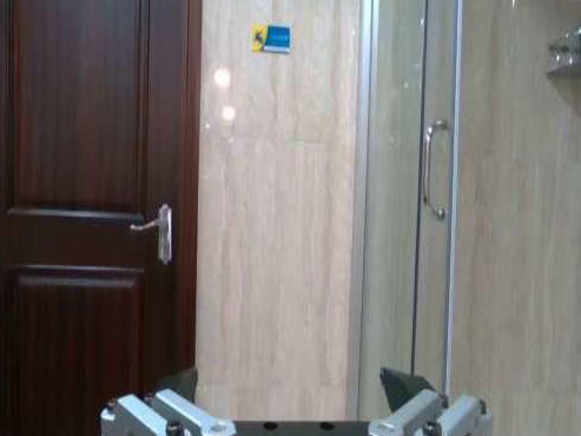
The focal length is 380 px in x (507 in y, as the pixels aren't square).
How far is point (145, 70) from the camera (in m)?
1.269
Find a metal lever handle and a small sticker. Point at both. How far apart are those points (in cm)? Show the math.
Metal lever handle: at (440, 125), depth ≈ 82.3 cm
Small sticker: at (272, 39), depth ≈ 122.0 cm
Offset across the image ≈ 47.1 cm
Depth offset = 122.0 − 82.3 = 39.7 cm
Straight-line distance = √(offset across the image² + depth offset²) = √(47.1² + 39.7²) = 61.6 cm
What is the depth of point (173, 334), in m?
1.193
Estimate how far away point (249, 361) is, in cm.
122.6
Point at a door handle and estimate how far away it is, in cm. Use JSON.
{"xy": [163, 222], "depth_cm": 127.1}
